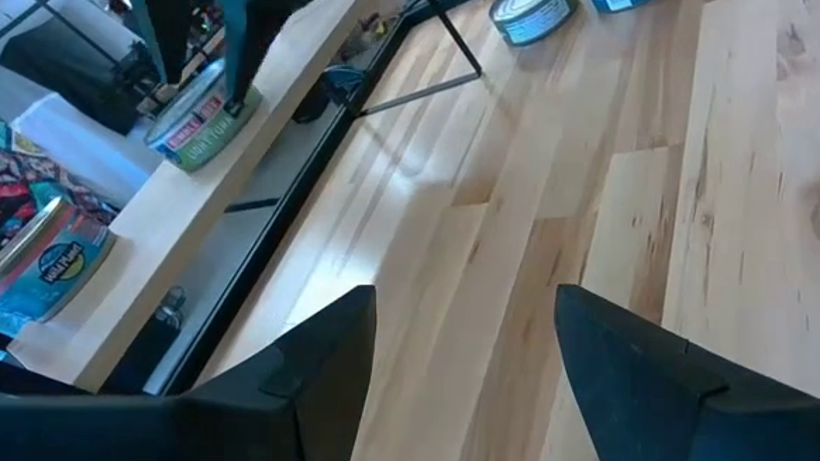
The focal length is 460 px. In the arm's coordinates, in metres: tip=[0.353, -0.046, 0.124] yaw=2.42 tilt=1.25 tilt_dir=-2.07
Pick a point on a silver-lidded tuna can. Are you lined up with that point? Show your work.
Silver-lidded tuna can: at (534, 6)
Going straight down, the gripper lands: below the picture
Error right in the picture ≈ 0.046 m
Error up in the picture ≈ 0.390 m
Picture right, in the arm's axes = (cos(yaw), sin(yaw)) = (cos(2.42), sin(2.42)) = (-0.751, 0.661)
Picture up, in the arm's axes = (-sin(yaw), cos(yaw)) = (-0.661, -0.751)
Move = error right · picture right + error up · picture up = 0.046 · (-0.751, 0.661) + 0.390 · (-0.661, -0.751) = (-0.292, -0.262) m
New position = tip + move = (0.353, -0.046) + (-0.292, -0.262) = (0.061, -0.308) m
Length of the move = √((-0.292)² + (-0.262)²) = 0.392 m
Lined up (within 0.02 m)? 0.392 ≥ 0.02, so no
